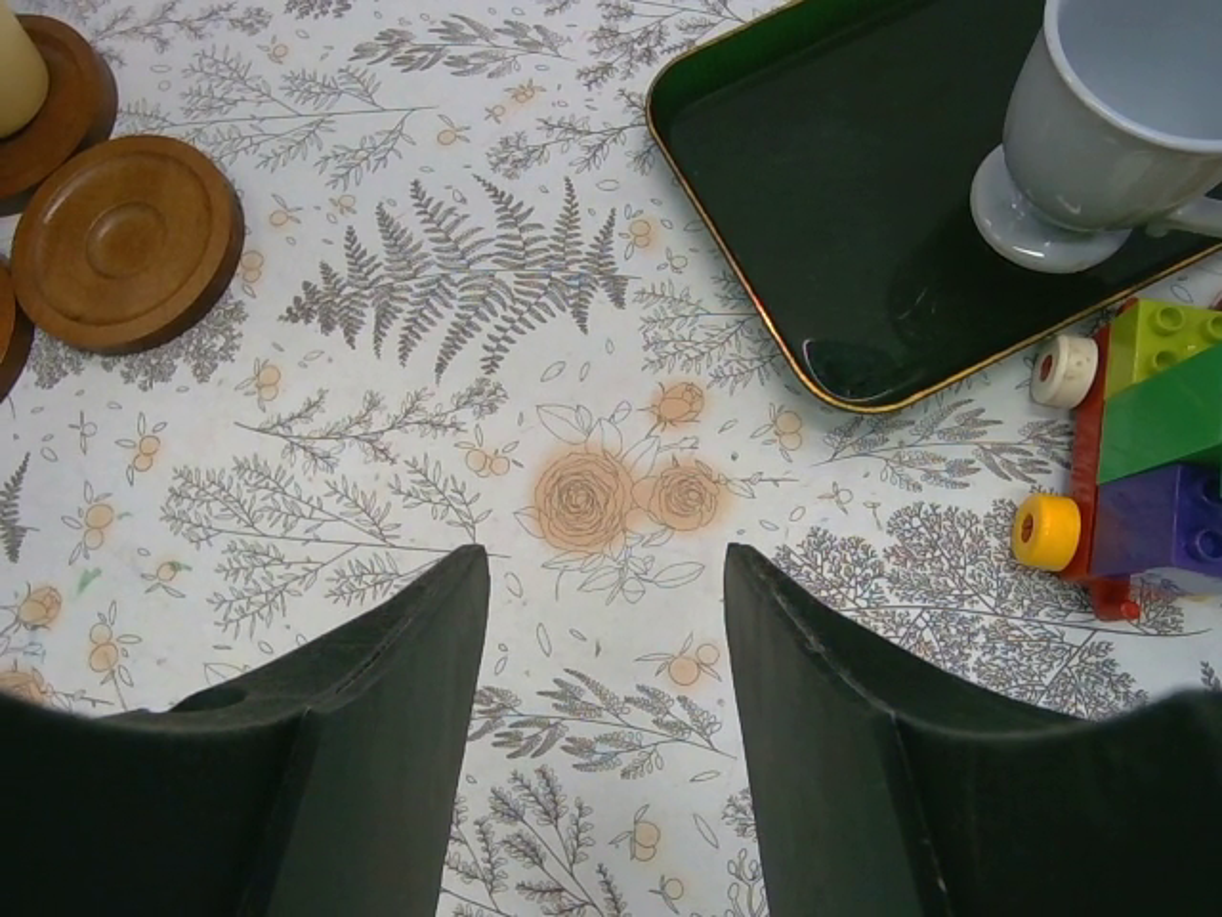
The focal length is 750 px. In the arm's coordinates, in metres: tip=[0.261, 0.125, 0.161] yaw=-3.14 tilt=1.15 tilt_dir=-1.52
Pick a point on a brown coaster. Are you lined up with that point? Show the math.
Brown coaster: pixel (128, 237)
Where the gripper would land, going straight down: (652, 619)
Gap right in the picture ≈ -0.245 m
Gap up in the picture ≈ 0.175 m
Picture right, in the arm's axes = (cos(yaw), sin(yaw)) = (cos(-3.14), sin(-3.14)) = (-1.000, -0.002)
Picture up, in the arm's axes = (-sin(yaw), cos(yaw)) = (0.002, -1.000)
Move = gap right * picture right + gap up * picture up = -0.245 * (-1.000, -0.002) + 0.175 * (0.002, -1.000) = (0.245, -0.175) m
Target = tip + move = (0.261, 0.125) + (0.245, -0.175) = (0.506, -0.050) m
Length of the move = sqrt(0.245^2 + (-0.175)^2) = 0.301 m
Lined up (within 0.02 m)? 0.301 >= 0.02, so no
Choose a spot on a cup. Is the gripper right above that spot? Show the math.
Cup: pixel (1110, 151)
Where the gripper would land, going straight down: (652, 619)
Gap right in the picture ≈ 0.141 m
Gap up in the picture ≈ 0.127 m
Picture right, in the arm's axes = (cos(yaw), sin(yaw)) = (cos(-3.14), sin(-3.14)) = (-1.000, -0.002)
Picture up, in the arm's axes = (-sin(yaw), cos(yaw)) = (0.002, -1.000)
Move = gap right * picture right + gap up * picture up = 0.141 * (-1.000, -0.002) + 0.127 * (0.002, -1.000) = (-0.141, -0.127) m
Target = tip + move = (0.261, 0.125) + (-0.141, -0.127) = (0.120, -0.002) m
Length of the move = sqrt((-0.141)^2 + (-0.127)^2) = 0.190 m
Lined up (within 0.02 m)? 0.190 >= 0.02, so no
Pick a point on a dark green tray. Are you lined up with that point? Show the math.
Dark green tray: pixel (829, 132)
Where the gripper would land, going straight down: (652, 619)
Gap right in the picture ≈ 0.080 m
Gap up in the picture ≈ 0.211 m
Picture right, in the arm's axes = (cos(yaw), sin(yaw)) = (cos(-3.14), sin(-3.14)) = (-1.000, -0.002)
Picture up, in the arm's axes = (-sin(yaw), cos(yaw)) = (0.002, -1.000)
Move = gap right * picture right + gap up * picture up = 0.080 * (-1.000, -0.002) + 0.211 * (0.002, -1.000) = (-0.080, -0.211) m
Target = tip + move = (0.261, 0.125) + (-0.080, -0.211) = (0.181, -0.086) m
Length of the move = sqrt((-0.080)^2 + (-0.211)^2) = 0.226 m
Lined up (within 0.02 m)? 0.226 >= 0.02, so no
